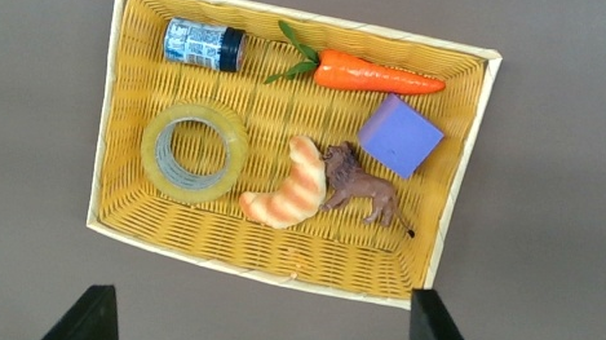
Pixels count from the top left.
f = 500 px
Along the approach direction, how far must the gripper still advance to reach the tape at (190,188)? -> 38.5 cm
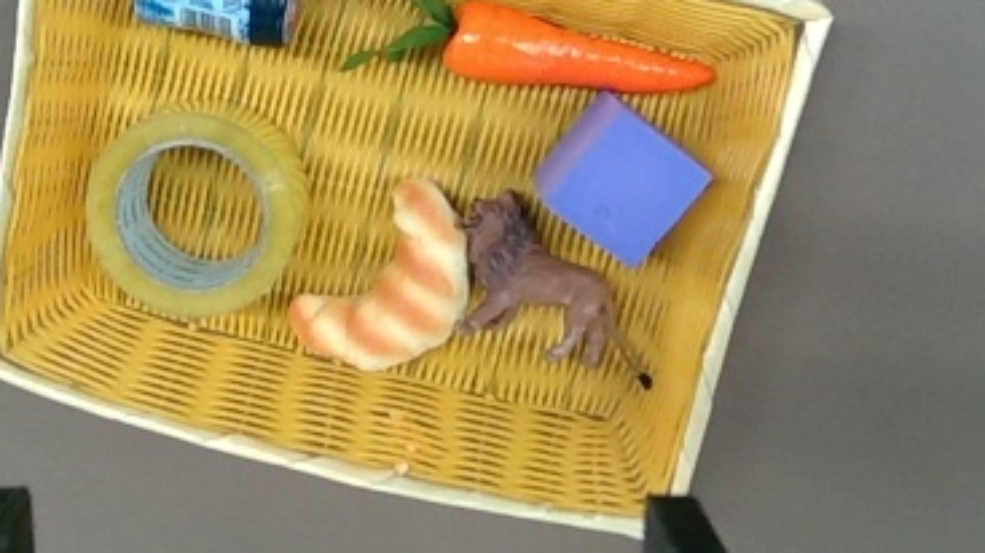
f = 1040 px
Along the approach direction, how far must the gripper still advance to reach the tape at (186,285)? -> 38.7 cm
